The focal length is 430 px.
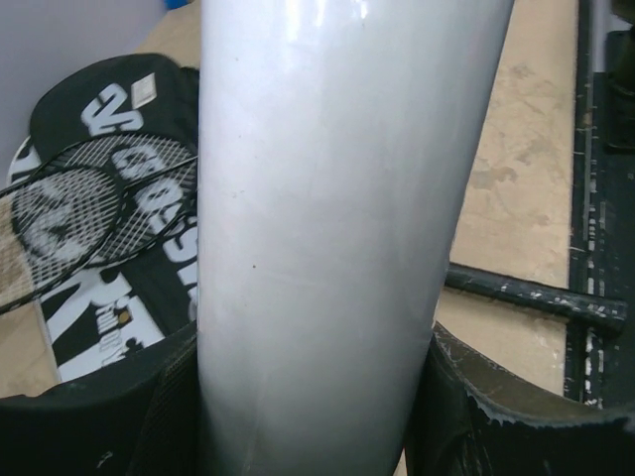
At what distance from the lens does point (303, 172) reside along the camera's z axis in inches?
2.76

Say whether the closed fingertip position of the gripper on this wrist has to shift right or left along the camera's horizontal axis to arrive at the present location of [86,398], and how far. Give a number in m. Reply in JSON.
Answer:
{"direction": "left", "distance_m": 0.039}

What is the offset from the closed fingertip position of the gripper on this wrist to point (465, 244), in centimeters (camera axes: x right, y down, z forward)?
(13.8, -2.0, 24.4)

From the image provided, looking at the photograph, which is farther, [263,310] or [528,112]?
[528,112]

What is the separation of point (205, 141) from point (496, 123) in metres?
0.46

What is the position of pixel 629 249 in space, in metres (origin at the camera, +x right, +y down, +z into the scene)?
(0.269, 0.010, 0.347)

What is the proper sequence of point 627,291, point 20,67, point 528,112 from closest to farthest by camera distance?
point 627,291
point 528,112
point 20,67

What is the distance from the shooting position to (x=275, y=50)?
66 mm

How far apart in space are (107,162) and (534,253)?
499mm

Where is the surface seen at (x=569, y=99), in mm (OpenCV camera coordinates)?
(286, -157, 464)

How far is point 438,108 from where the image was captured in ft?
0.22

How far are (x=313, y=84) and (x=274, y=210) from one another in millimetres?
21

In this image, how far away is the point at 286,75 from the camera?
0.07 m

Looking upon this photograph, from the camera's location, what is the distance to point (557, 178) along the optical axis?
40.9cm

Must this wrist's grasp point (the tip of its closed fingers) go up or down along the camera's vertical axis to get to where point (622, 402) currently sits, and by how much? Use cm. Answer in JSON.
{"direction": "down", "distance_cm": 9.1}

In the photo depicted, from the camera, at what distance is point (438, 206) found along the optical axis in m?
0.08

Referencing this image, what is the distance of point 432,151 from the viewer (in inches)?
2.79

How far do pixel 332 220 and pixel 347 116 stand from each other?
0.68 inches

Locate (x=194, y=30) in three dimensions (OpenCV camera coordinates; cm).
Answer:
(-21.4, -36.4, 76.1)

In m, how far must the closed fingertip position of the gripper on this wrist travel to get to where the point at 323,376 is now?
0.07

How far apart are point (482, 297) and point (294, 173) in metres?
0.33

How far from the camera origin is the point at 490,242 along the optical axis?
1.269 feet

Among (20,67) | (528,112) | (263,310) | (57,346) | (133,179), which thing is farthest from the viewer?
(20,67)

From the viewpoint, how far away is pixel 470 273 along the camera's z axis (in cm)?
34.3

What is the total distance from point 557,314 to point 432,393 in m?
0.27

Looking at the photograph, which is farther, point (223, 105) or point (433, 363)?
point (433, 363)

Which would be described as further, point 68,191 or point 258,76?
point 68,191
